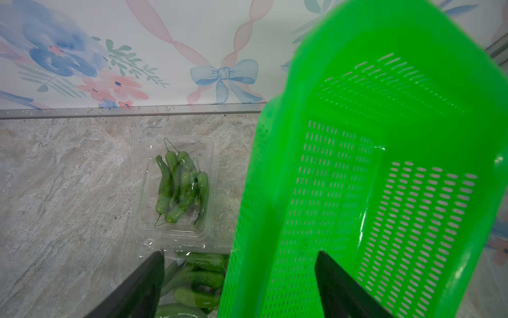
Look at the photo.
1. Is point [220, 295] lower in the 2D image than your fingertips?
Yes.
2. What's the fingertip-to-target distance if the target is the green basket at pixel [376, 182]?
9.8 in.
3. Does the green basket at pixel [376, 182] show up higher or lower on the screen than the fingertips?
Higher.
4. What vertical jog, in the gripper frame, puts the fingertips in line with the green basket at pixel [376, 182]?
Down: 2.1 in.
